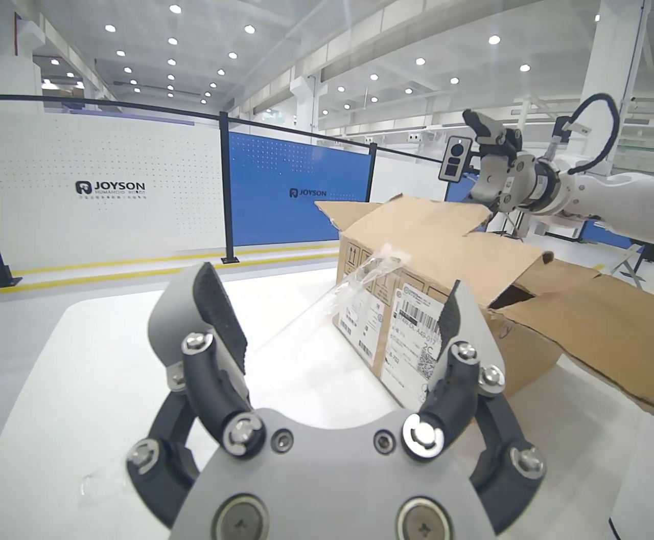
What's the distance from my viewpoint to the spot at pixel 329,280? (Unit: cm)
approx. 59 centimetres

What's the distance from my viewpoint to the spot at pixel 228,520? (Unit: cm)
approx. 4 centimetres

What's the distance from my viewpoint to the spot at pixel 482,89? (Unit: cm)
approx. 541 centimetres

